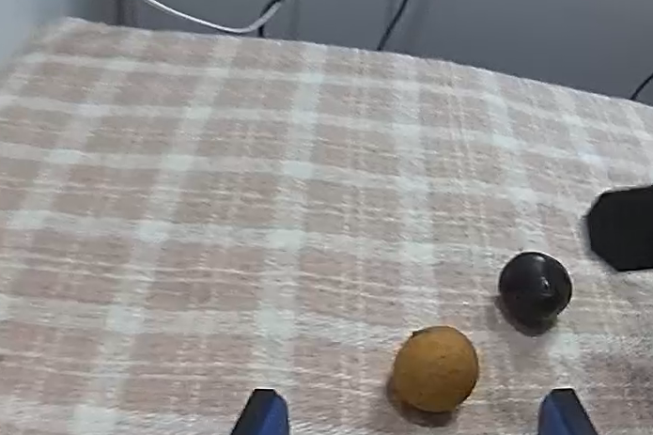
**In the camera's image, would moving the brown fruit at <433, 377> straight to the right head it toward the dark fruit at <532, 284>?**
yes

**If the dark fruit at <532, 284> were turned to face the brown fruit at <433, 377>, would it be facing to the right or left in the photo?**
left

